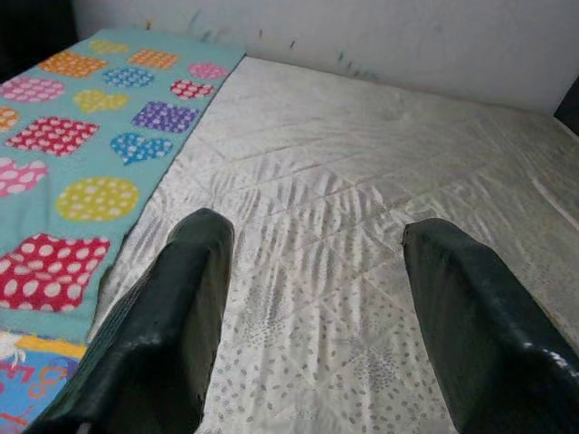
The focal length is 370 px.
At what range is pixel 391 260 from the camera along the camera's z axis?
2.073 feet

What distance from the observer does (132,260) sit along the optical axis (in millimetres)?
544

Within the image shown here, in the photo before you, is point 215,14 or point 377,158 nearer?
point 377,158

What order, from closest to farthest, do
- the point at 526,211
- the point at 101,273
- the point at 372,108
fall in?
the point at 101,273
the point at 526,211
the point at 372,108

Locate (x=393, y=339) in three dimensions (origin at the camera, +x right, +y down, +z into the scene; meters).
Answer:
(0.144, 0.173, 0.511)

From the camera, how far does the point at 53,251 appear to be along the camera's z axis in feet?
1.754

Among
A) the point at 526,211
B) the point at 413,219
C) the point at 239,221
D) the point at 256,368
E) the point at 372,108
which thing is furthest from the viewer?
the point at 372,108

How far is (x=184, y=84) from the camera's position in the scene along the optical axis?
103.0 centimetres

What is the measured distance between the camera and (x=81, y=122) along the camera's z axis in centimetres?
80.5

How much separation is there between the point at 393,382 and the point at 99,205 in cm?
52.5

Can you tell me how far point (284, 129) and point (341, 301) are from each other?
1.711 feet

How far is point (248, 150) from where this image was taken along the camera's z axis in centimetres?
82.8

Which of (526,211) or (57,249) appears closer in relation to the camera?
(57,249)

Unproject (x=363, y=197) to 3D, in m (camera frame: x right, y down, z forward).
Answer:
(0.153, -0.035, 0.763)

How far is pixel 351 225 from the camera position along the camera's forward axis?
27.04 inches

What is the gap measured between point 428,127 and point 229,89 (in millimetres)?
595

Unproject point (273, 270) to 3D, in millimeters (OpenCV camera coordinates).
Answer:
(-23, 87, 572)

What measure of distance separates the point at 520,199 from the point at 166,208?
792 mm

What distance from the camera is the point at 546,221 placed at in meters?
0.818

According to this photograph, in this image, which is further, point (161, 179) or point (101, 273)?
point (161, 179)

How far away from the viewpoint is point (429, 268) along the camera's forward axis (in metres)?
0.087

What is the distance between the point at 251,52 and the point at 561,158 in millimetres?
1049

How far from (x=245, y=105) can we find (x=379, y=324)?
2.308ft
